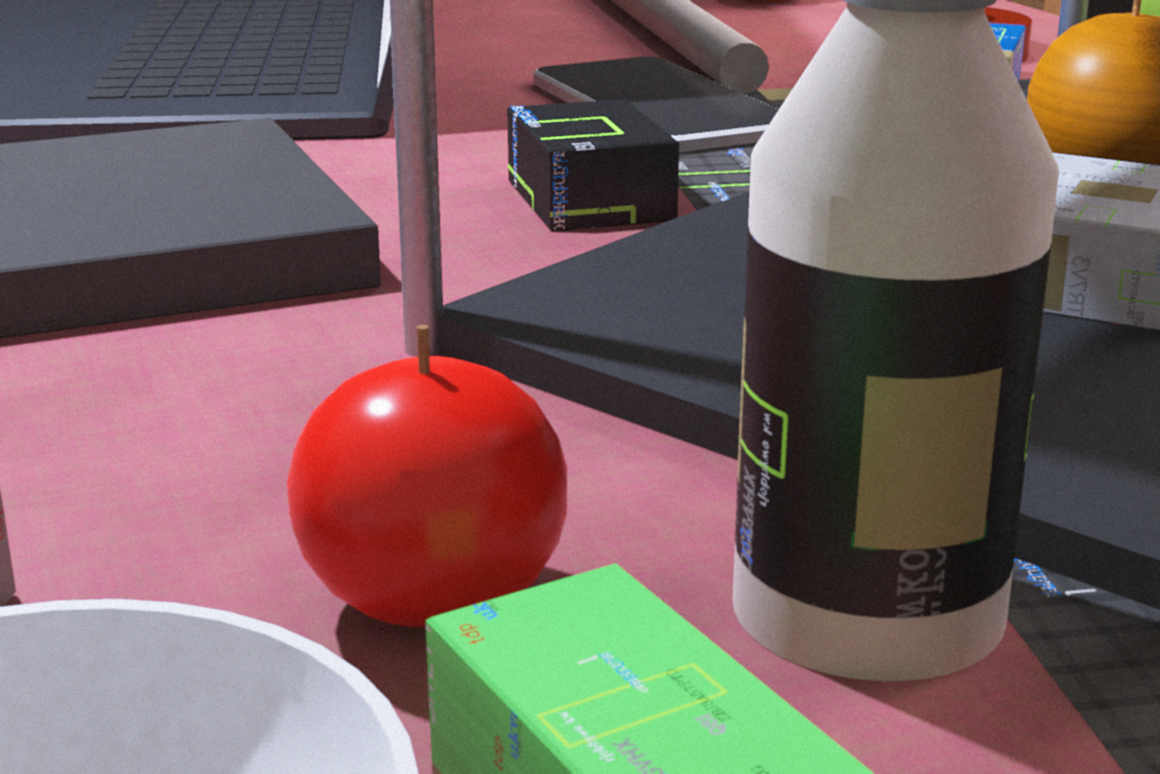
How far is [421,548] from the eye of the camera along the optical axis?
13.27 inches

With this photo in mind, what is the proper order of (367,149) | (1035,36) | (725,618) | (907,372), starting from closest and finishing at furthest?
1. (907,372)
2. (725,618)
3. (367,149)
4. (1035,36)

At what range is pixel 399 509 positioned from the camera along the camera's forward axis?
0.34m

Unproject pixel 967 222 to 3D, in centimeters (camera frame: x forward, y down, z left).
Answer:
(30.8, -3.0, -7.1)

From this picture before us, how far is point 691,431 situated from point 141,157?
28.1 cm

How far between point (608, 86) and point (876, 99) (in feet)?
1.61

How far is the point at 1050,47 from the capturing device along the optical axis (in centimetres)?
61.3

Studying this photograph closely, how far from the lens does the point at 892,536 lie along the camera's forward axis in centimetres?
33.3

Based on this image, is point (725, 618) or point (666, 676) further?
point (725, 618)

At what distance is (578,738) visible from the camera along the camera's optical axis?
10.00 inches

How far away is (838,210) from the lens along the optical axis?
0.31 metres

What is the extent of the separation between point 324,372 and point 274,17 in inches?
18.74

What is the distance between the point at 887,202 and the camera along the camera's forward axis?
0.31m

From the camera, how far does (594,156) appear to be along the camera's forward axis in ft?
2.01

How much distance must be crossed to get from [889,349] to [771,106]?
0.46 metres

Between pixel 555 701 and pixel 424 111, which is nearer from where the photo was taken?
pixel 555 701

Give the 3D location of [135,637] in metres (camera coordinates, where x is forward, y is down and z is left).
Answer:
(0.296, 0.044, 0.078)
